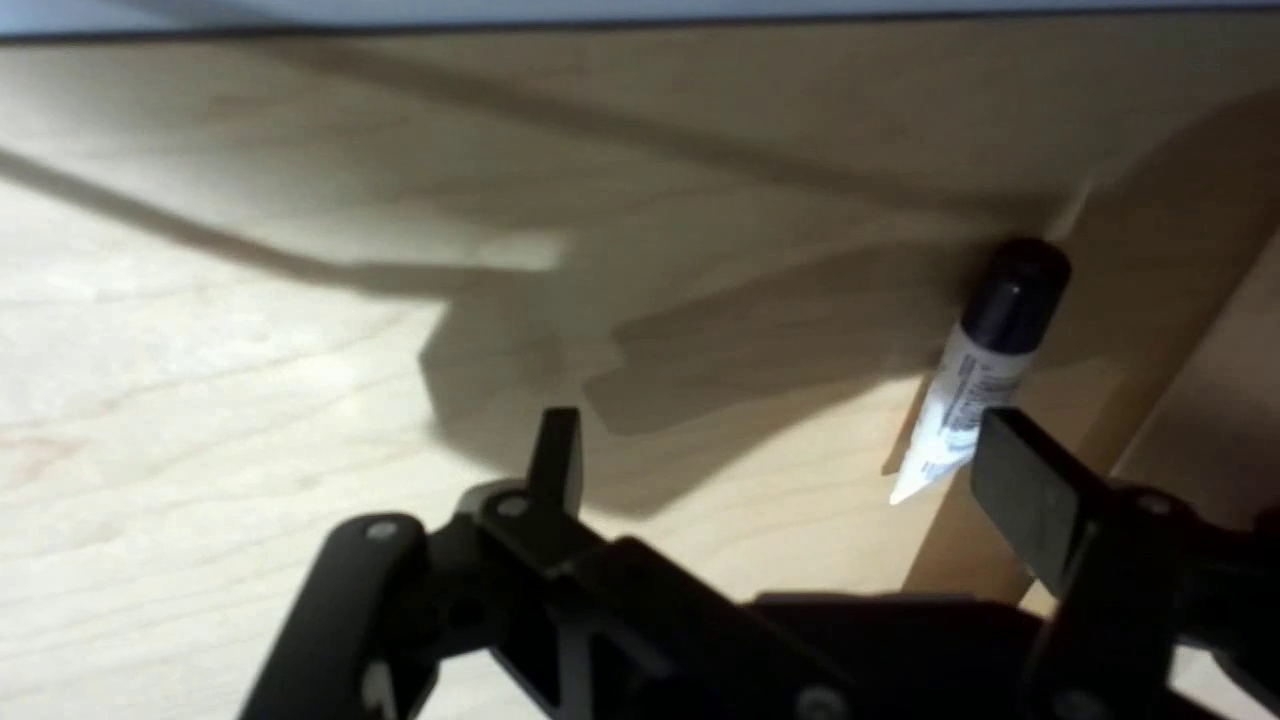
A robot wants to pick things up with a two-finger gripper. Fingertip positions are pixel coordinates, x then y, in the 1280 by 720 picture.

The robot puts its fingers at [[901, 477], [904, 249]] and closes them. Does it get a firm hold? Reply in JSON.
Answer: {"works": false, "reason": "finger_hits_object"}

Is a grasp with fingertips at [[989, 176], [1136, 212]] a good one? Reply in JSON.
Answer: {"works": false, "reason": "misses"}

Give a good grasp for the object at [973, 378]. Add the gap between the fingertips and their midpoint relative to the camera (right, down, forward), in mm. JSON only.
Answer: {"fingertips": [[859, 350], [1054, 341]], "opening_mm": 57, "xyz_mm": [78, -4, 180]}

